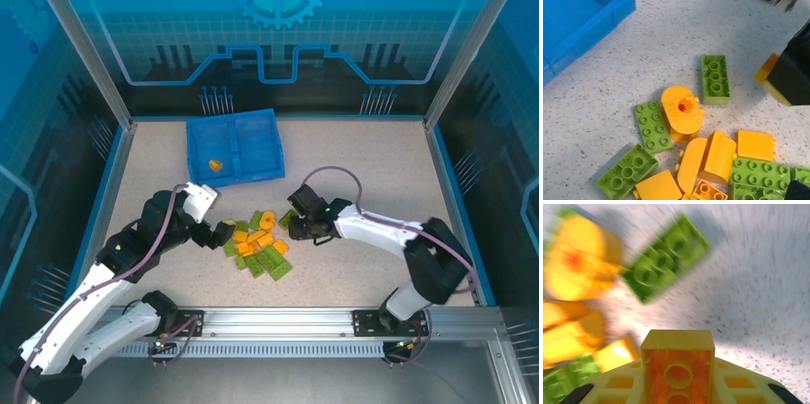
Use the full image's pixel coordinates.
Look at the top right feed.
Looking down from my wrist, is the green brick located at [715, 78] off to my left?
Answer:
no
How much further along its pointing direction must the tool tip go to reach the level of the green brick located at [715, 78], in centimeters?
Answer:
27.8 centimeters
